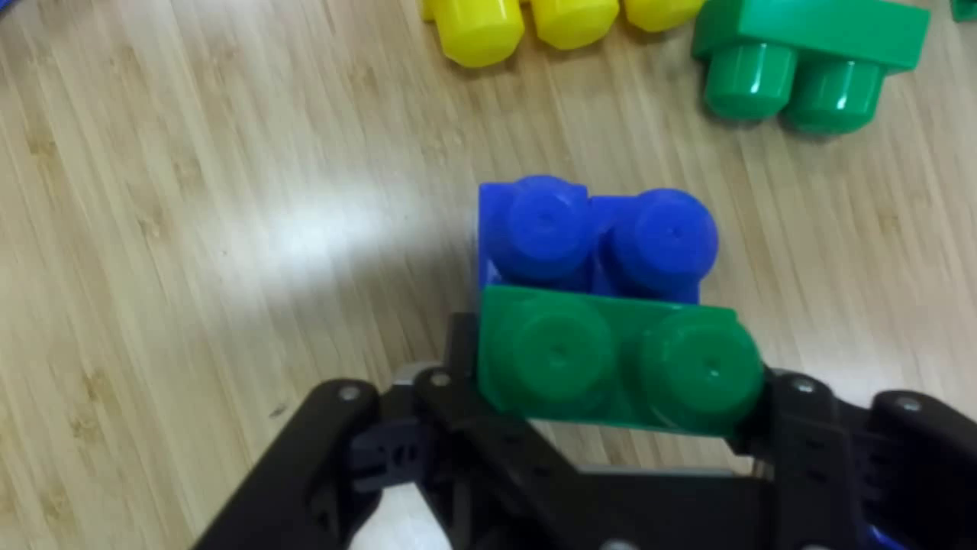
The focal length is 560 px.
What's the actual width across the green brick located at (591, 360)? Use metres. ~0.029 m.
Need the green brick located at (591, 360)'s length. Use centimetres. ~6.4 cm.
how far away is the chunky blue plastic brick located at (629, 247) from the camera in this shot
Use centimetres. ~14.1 cm.
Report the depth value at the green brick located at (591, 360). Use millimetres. ~121 mm.
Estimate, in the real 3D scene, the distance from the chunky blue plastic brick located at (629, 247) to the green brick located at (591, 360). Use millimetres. ~35 mm.
